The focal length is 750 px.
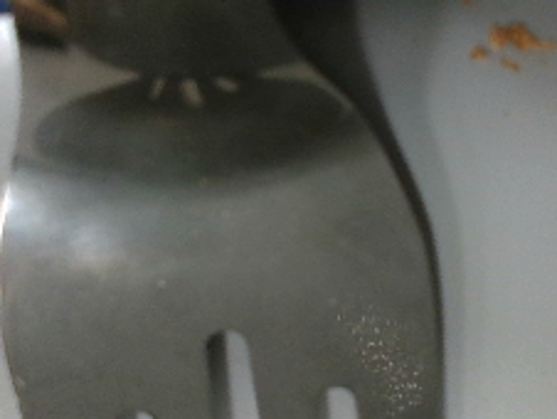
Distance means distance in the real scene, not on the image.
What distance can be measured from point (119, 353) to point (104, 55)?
0.031m

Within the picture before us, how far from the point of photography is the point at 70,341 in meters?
0.078

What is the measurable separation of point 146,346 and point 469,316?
3.4 centimetres

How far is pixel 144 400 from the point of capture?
0.081 meters

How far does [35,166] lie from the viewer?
7.1 cm

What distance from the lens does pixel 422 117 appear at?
72 millimetres

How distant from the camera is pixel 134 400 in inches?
3.20

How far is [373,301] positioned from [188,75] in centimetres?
3.0

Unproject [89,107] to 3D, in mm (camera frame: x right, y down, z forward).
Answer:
(-17, -9, 68)

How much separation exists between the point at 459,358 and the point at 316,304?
0.056 ft

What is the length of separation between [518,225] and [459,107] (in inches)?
0.55

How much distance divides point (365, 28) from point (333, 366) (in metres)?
0.035

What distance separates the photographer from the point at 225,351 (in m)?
0.079

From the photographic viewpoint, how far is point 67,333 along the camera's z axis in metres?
0.078

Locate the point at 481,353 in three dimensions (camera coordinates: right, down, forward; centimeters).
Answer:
(2.2, 1.5, 8.0)

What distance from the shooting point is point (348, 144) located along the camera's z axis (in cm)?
7.1

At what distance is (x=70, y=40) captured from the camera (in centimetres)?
6.2

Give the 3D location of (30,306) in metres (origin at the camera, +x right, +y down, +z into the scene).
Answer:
(-0.024, 0.010, 0.077)
